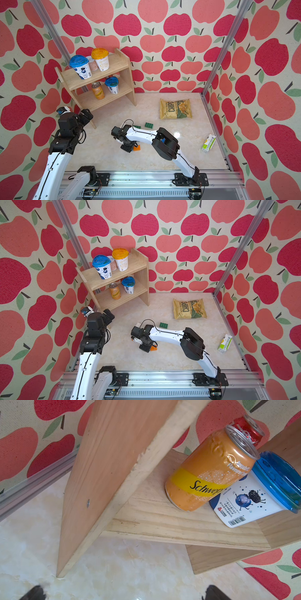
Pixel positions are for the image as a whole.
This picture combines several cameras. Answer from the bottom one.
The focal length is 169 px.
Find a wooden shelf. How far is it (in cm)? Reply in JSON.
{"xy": [161, 522], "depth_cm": 23.8}
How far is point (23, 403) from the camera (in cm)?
28.8
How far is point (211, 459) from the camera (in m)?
0.206
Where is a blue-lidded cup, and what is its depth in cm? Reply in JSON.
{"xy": [258, 496], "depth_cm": 25.5}
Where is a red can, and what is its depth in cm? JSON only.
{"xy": [249, 428], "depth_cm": 31.1}
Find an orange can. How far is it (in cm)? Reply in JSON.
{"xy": [209, 473], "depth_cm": 21.2}
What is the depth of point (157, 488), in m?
0.273
